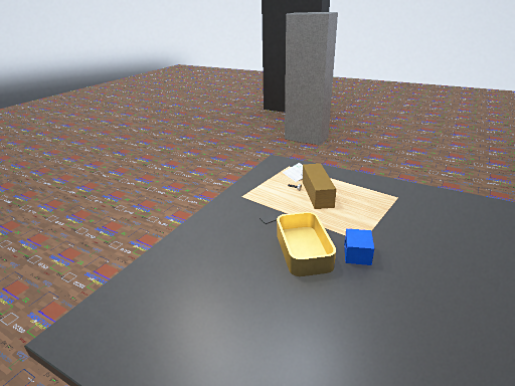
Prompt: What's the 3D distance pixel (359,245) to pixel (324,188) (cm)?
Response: 22.3

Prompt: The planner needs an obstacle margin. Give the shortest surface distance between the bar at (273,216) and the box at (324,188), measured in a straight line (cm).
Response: 8.1

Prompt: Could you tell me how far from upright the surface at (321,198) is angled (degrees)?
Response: 0

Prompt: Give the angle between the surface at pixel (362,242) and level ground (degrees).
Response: 1

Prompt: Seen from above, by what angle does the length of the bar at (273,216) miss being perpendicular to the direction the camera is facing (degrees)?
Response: 30

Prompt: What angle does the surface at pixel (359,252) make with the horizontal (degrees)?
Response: 88

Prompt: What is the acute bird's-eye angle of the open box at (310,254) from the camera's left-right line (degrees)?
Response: 81

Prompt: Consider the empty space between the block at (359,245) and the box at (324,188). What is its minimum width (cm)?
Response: 15.3

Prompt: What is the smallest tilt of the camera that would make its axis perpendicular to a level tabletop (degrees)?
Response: 60

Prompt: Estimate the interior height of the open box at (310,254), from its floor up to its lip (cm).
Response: 4.0

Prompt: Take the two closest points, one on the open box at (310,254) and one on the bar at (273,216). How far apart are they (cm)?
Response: 4.3

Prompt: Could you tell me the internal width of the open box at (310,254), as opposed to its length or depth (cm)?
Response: 8.7

